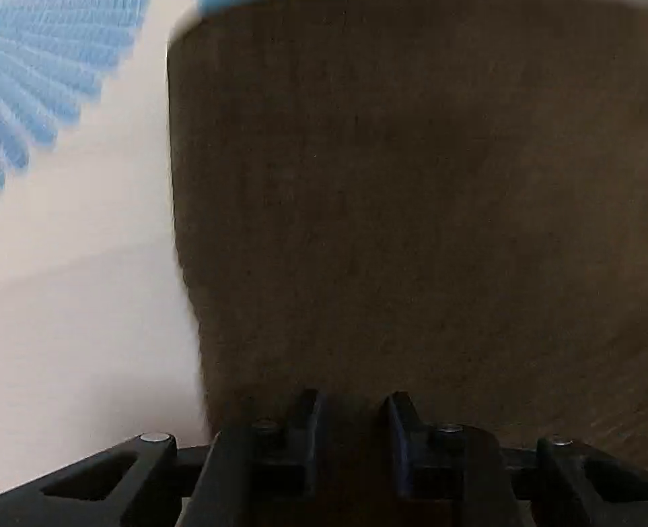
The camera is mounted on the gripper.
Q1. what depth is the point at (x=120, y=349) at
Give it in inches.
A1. 7.4 in

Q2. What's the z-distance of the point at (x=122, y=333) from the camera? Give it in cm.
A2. 19.2 cm

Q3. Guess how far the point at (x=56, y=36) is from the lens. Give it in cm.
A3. 24.0 cm

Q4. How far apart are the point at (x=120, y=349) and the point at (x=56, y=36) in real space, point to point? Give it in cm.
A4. 18.8 cm

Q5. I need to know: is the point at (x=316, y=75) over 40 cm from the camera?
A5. No

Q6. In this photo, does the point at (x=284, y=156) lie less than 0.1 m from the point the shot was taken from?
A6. No

